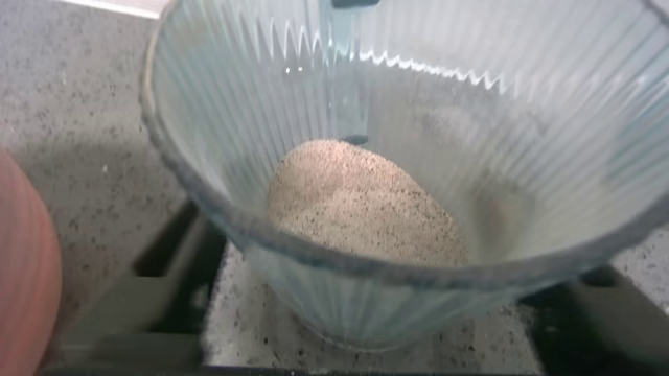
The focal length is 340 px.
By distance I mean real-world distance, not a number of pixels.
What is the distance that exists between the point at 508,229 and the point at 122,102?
212 millimetres

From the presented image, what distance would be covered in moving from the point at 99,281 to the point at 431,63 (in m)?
0.160

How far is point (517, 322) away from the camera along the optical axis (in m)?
0.131

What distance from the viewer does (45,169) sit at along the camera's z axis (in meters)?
0.174

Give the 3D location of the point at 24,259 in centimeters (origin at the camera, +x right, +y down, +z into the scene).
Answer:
(-8.2, 1.8, 9.0)

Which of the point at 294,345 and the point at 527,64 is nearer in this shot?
the point at 527,64

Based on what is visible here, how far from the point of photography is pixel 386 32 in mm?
124

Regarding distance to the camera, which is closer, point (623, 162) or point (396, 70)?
point (623, 162)

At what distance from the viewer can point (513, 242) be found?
0.334ft

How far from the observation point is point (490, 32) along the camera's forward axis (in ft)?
0.357

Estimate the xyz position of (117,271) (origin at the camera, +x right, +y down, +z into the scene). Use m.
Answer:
(-0.092, 0.034, 0.144)

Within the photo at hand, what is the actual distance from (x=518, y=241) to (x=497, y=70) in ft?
0.186

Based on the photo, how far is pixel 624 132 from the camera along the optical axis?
0.246 ft

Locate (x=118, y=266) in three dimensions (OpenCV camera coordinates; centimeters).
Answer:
(-9.2, 3.2, 14.5)

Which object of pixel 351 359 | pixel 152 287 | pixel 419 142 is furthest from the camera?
pixel 419 142

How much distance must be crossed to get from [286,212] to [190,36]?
82 millimetres

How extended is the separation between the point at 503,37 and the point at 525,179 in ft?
0.149

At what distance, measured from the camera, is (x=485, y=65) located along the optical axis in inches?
4.51

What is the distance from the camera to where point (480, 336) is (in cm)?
12.8

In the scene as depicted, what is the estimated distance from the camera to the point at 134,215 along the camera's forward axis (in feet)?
0.520

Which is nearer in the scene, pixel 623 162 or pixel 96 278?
pixel 623 162

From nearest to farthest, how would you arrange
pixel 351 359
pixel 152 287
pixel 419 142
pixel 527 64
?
pixel 152 287 < pixel 527 64 < pixel 351 359 < pixel 419 142

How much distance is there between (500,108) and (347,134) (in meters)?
0.067
